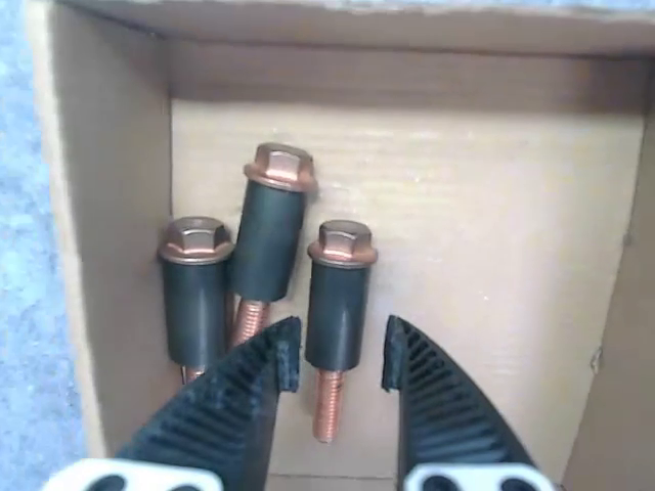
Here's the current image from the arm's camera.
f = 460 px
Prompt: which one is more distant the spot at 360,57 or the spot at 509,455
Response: the spot at 360,57

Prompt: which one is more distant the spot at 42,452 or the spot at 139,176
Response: the spot at 42,452

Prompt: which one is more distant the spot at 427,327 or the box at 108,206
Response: the spot at 427,327

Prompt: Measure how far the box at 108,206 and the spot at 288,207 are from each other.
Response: 1.7 inches

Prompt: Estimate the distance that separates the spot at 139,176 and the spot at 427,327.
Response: 3.9 inches

